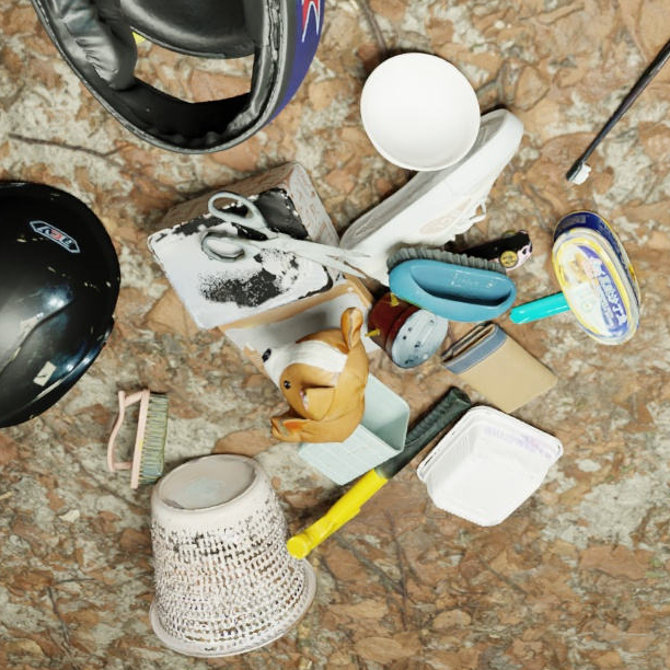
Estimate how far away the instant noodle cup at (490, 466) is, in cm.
127.8
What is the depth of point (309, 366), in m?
1.015
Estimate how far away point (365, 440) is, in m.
1.200
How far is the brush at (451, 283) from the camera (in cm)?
102.3
